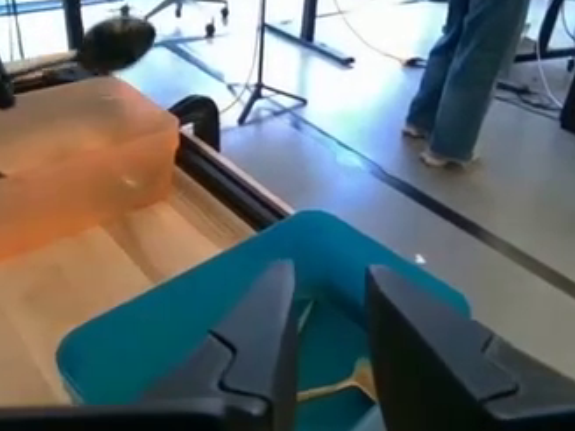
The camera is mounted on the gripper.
> To line the hand up with the gold spoon located at 356,377, how far left or right, and how far up or down, in mm? Answer in a sentence.
The horizontal and vertical correction to target the gold spoon located at 356,377 is 27 mm right and 160 mm down.
> What is the remaining forward travel for the fingers to reach the gold spoon located at 356,377, in mm? Answer in a sentence.
The along-axis distance from the fingertips to the gold spoon located at 356,377 works out to 171 mm.
